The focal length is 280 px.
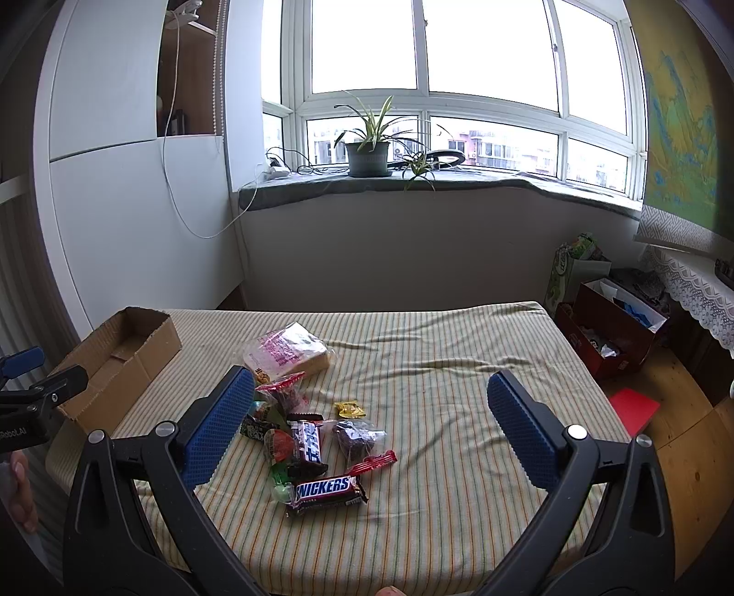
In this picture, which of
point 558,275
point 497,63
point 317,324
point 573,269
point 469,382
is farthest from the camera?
point 497,63

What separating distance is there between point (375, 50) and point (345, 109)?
413mm

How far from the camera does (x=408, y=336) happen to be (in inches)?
16.78

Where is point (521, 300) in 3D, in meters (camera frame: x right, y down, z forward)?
(0.549, 0.038, 0.905)

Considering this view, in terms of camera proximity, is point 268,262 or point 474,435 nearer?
point 474,435

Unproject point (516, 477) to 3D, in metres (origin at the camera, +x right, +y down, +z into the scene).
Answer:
(0.145, 0.185, 0.204)

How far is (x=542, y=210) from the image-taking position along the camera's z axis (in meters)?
0.756

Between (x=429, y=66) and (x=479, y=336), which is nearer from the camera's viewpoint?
(x=479, y=336)

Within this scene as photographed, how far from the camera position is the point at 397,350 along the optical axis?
403 millimetres

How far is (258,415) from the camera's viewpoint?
275 millimetres

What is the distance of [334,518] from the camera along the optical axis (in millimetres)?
187

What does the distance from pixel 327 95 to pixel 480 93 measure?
2.832 ft

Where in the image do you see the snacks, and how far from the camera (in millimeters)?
(317, 440), 250 millimeters

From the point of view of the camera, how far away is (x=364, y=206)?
0.804m

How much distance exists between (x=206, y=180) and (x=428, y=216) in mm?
668

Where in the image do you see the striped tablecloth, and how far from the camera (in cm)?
(458, 366), 36.2 cm

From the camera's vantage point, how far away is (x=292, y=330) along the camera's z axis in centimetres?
38.6

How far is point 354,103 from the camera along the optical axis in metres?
1.290

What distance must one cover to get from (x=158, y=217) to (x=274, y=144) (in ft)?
3.164
